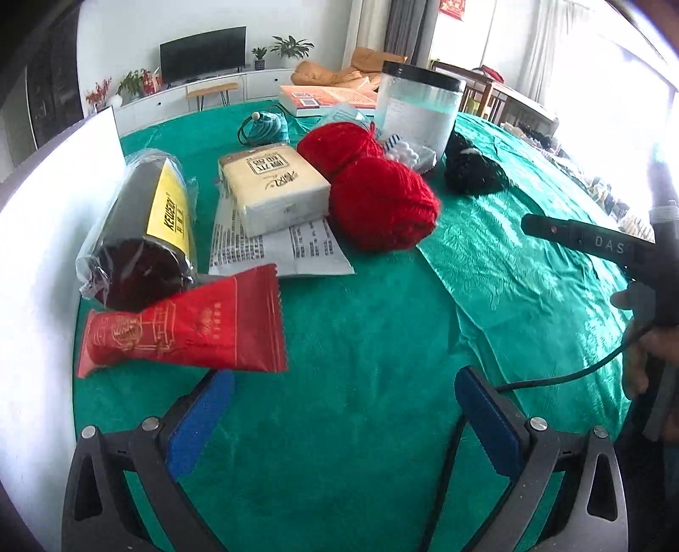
Query: The teal pouch located at (265,127) is how far from the camera? Answer in a sentence.
Result: The z-distance from the camera to the teal pouch located at (265,127) is 23.6 centimetres.
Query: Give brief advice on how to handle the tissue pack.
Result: Grip gently; avoid crushing it
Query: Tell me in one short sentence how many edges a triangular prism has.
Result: A triangular prism has nine edges.
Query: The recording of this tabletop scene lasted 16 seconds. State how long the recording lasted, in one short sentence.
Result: The recording lasted 16 seconds.
Query: Depth to the orange book located at (326,99), please. Answer in a sentence.
Result: From the lens, the orange book located at (326,99) is about 35.8 centimetres away.
Query: Where along the depth axis is the yellow label located at (168,210), counting from the camera? Answer in a sentence.
Result: The distance between the lens and the yellow label located at (168,210) is 11.5 centimetres.
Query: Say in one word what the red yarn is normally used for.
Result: Knitting
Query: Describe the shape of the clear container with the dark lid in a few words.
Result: An upright cylinder
